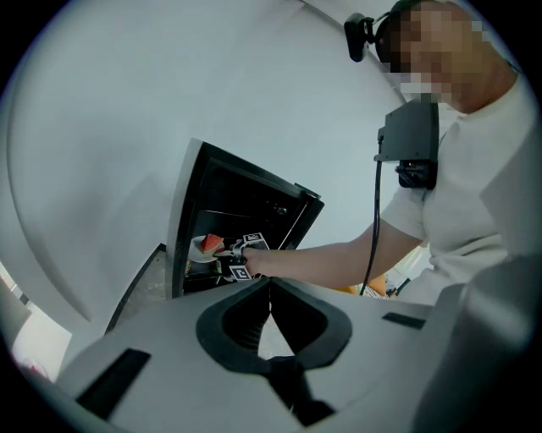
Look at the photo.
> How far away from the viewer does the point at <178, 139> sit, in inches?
Depth: 26.2 inches.
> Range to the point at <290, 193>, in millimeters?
About 395 millimeters from the camera.
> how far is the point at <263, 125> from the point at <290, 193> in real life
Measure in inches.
Around 27.4 inches.
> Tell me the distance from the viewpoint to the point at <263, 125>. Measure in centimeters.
Estimated at 78.4 centimeters.
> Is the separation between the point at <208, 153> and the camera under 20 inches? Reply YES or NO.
YES
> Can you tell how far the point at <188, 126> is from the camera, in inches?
Roughly 25.5 inches from the viewpoint.
